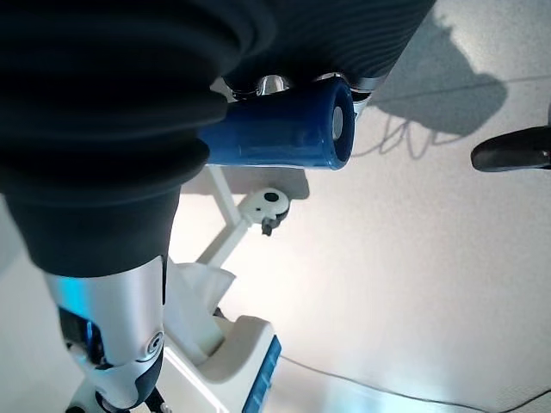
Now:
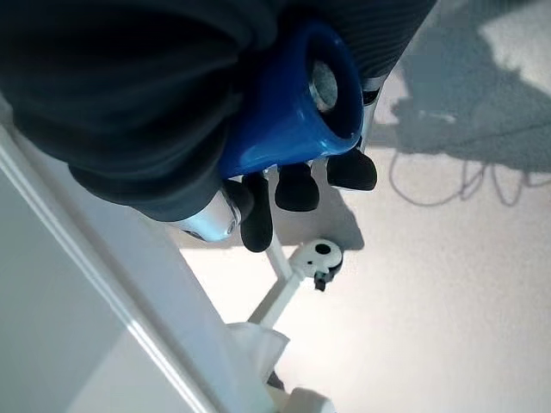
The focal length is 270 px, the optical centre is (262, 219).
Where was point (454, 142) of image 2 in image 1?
[398, 96]
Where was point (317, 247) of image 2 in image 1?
[266, 195]
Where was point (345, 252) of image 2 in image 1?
[292, 200]
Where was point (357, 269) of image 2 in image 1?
[302, 216]
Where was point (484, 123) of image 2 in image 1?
[426, 79]
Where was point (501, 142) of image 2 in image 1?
[437, 100]
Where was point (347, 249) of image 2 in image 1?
[294, 198]
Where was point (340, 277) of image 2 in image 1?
[286, 223]
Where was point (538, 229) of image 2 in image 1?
[454, 182]
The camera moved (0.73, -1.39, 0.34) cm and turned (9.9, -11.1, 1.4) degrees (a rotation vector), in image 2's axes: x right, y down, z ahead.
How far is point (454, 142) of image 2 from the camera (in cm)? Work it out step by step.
Same point in image 1: (398, 96)
Lens distortion: small
Corrected for the turn = (398, 96) rotated by (-9.9, 11.1, -1.4) degrees = (457, 134)
Parallax in y = 134 - 142 = -8 px, too small to triangulate
Estimated depth ≈ 44.9 cm
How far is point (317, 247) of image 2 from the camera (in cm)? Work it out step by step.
Same point in image 1: (266, 195)
Lens distortion: small
Corrected for the turn = (266, 195) rotated by (-9.9, 11.1, -1.4) degrees = (319, 241)
Parallax in y = 241 - 247 = -6 px, too small to triangulate
Estimated depth ≈ 67.9 cm
